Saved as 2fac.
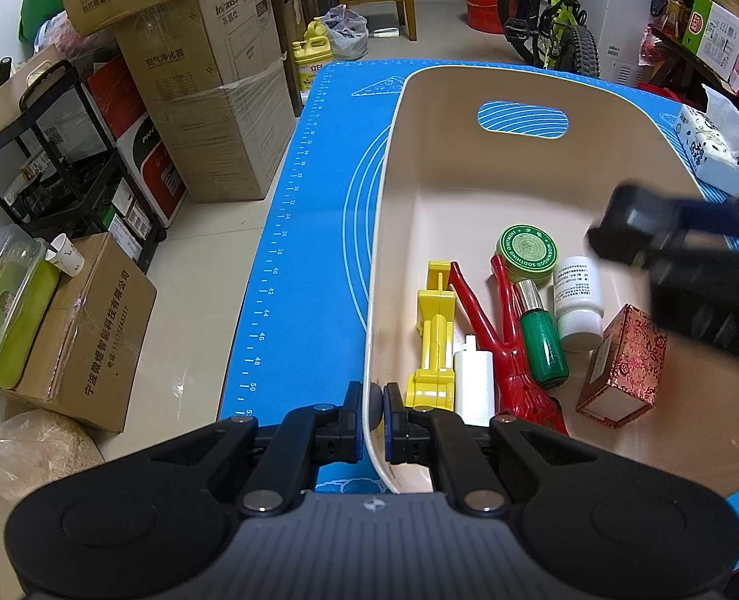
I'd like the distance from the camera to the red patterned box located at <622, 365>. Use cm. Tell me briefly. It's 18.2 centimetres away.
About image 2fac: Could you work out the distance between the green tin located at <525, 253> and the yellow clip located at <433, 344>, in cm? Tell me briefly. 11.2 centimetres or so.
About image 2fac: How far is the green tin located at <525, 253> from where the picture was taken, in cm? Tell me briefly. I'd estimate 26.9 centimetres.
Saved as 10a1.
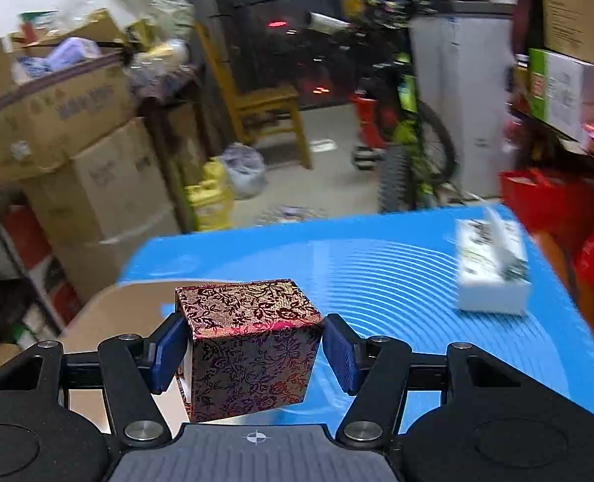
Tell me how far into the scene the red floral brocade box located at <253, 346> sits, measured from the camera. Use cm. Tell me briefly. It's roughly 12.3 centimetres from the lens.
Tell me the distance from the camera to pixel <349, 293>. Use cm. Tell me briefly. Looks like 48.4 centimetres.
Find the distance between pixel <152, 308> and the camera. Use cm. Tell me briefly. About 38.1 centimetres.
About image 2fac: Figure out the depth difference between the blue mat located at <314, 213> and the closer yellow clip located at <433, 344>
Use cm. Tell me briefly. Looks like 11.6 centimetres.
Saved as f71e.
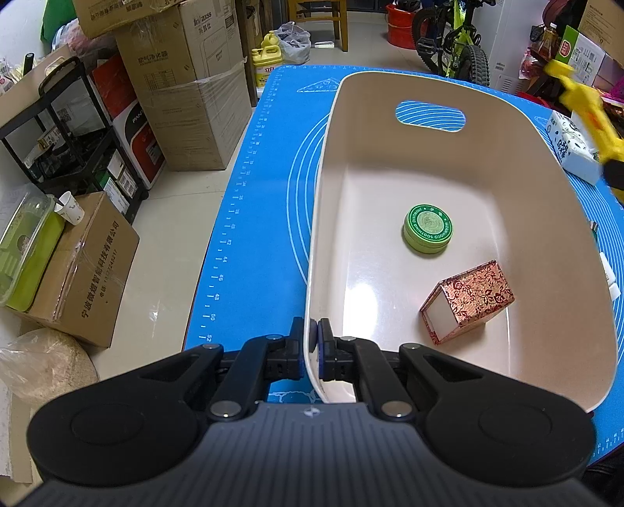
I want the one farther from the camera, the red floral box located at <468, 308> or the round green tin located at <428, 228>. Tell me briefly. I think the round green tin.
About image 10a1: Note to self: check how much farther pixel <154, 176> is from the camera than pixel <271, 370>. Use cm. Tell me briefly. by 107.1 centimetres
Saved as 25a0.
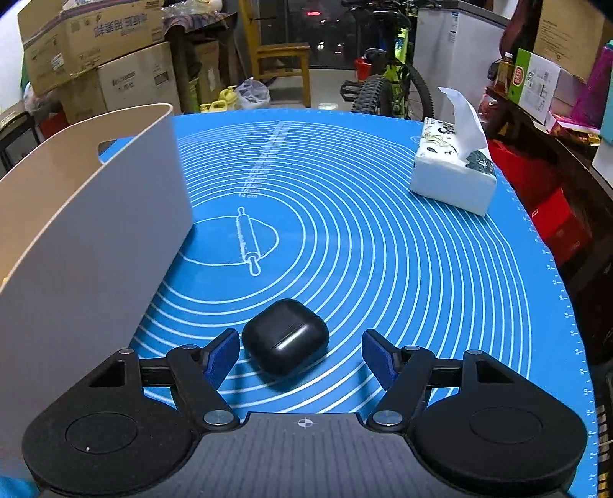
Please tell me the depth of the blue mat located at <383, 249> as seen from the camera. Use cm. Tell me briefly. 23.9 centimetres from the camera.
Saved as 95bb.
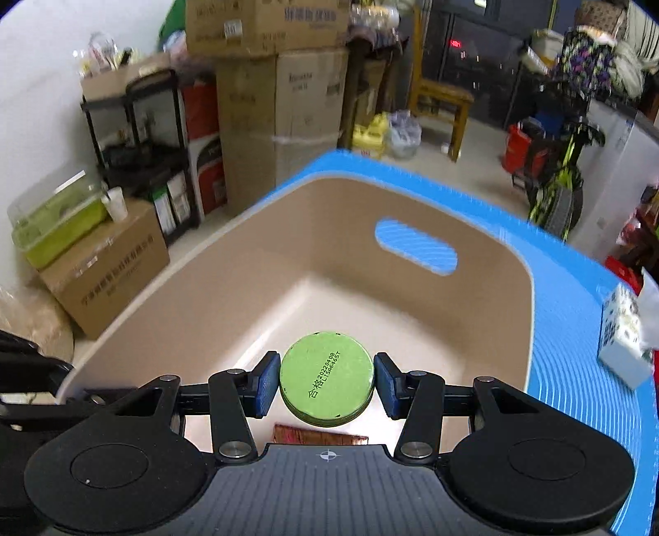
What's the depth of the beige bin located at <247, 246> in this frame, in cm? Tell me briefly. Roughly 22.0 centimetres from the viewpoint.
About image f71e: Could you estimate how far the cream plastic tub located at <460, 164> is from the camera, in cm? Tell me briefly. Approximately 30.6 centimetres.
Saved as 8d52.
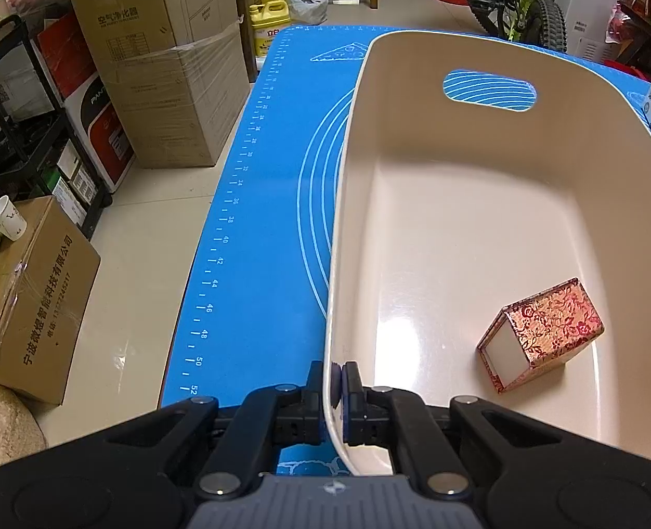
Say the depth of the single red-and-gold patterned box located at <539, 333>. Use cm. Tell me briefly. Somewhere near 18.2 centimetres.
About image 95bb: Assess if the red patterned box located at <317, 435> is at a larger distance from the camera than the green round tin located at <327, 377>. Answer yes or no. Yes.
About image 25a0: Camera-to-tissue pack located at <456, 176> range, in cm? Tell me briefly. 25.0 centimetres, roughly.
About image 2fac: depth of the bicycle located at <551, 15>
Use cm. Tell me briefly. Approximately 73.7 centimetres.
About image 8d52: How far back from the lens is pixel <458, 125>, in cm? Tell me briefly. The depth is 30.2 centimetres.
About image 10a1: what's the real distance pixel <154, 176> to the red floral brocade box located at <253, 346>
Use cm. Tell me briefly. Around 120.6 centimetres, point to point.
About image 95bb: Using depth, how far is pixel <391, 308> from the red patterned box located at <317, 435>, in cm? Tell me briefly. That's roughly 16.8 centimetres.
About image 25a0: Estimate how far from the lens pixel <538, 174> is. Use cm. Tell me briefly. About 67.4 centimetres.
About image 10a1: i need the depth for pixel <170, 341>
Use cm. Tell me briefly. It's 10.7 centimetres away.
